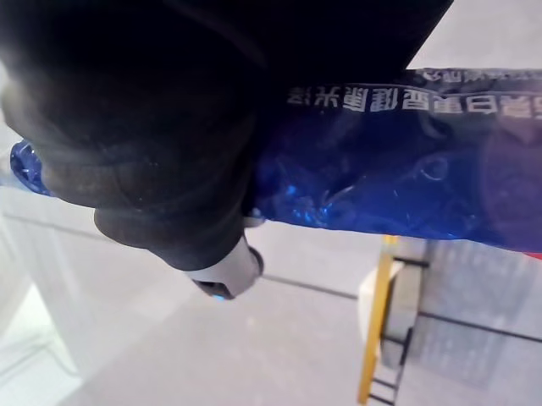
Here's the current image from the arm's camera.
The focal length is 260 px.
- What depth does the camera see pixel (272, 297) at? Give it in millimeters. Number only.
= 607
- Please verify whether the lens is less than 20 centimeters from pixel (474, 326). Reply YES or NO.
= NO
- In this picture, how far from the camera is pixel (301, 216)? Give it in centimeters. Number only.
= 8.5
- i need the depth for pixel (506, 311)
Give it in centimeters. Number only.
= 37.6
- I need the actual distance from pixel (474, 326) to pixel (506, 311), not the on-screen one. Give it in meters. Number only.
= 0.054
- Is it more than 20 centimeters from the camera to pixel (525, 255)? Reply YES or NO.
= YES
